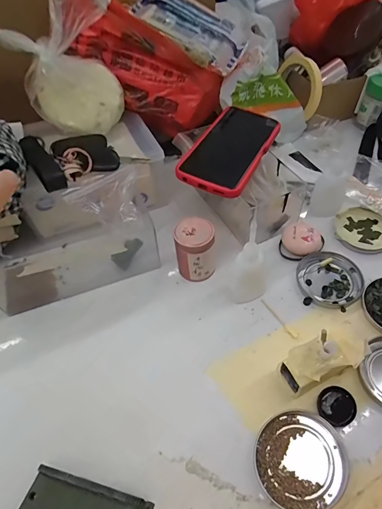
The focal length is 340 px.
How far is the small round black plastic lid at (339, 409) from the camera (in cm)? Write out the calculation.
Edge pixels: (336, 386), (336, 428)
Actual size ≈ 4.0 cm
Size in pixels = 428 - 386 = 42 px
Depth = focal length × actual size / size in pixels = 340 × 4.0 / 42 = 32.4 cm
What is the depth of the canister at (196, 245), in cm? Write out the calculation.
Edge pixels: (193, 216), (195, 282)
Actual size ≈ 7.5 cm
Size in pixels = √((195 - 193)² + (282 - 216)²) = 66 px
Depth = focal length × actual size / size in pixels = 340 × 7.5 / 66 = 38.6 cm
